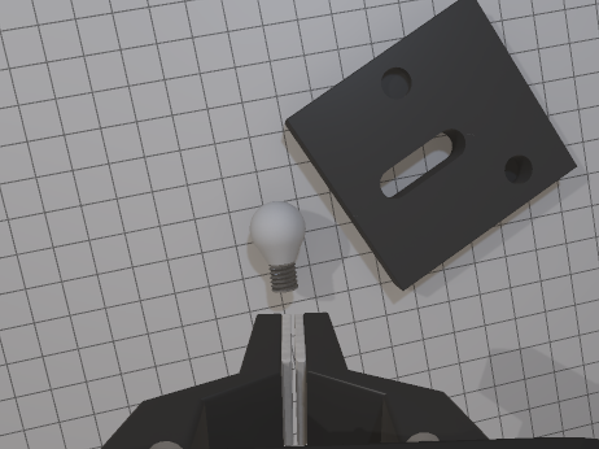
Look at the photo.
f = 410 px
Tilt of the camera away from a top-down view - 8°
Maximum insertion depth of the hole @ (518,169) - 1 centimeter
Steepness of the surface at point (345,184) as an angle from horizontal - 0°
